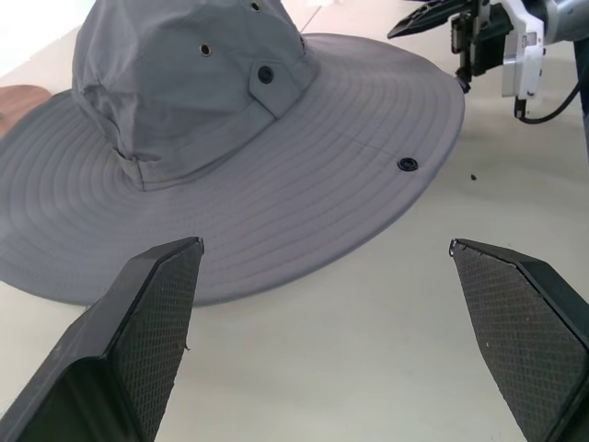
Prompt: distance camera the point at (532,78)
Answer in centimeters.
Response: Around 26.2 cm

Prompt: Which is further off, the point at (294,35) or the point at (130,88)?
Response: The point at (294,35)

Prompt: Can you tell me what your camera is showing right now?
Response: A wide-brimmed grey hat lies on a pale surface in front of my two dark gripper fingers, with part of a robotic device at the upper right.

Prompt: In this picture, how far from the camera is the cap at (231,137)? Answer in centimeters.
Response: Around 21.8 cm

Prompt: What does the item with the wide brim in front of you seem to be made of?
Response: It seems to be made of stitched fabric.

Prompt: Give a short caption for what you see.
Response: Grey sun hat before a gripper

